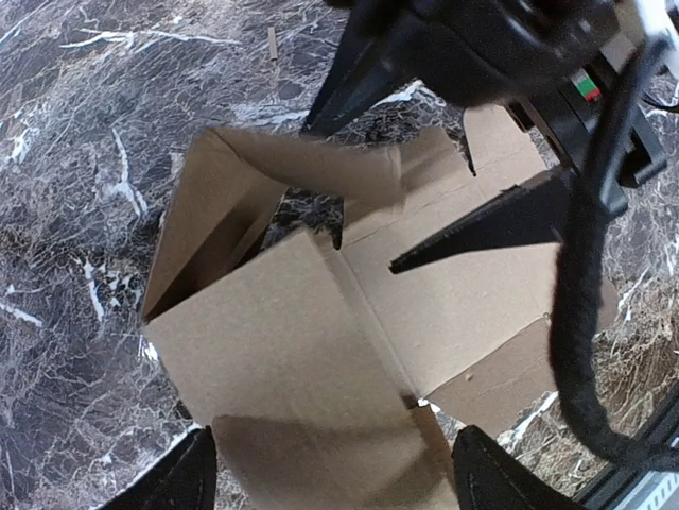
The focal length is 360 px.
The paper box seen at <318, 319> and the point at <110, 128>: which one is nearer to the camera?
the paper box seen at <318, 319>
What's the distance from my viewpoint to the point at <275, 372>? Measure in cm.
10 cm
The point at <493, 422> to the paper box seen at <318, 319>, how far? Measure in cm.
17 cm
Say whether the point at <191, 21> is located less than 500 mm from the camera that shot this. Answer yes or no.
yes
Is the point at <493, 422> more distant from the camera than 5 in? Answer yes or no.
yes
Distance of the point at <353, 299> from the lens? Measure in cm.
21 cm
